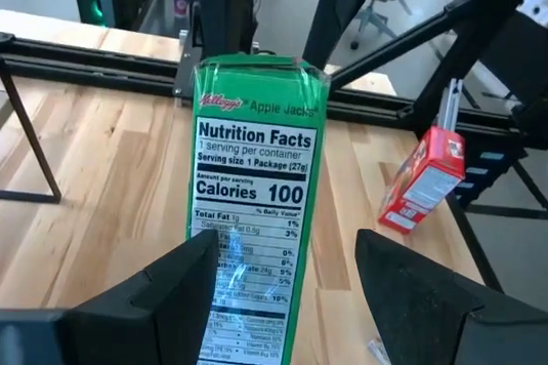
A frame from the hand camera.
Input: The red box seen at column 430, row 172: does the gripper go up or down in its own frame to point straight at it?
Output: Shift down.
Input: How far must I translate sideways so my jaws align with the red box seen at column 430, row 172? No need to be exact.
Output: Maybe 18 cm right.
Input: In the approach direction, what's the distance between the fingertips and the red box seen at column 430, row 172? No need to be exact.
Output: I'd say 25 cm.
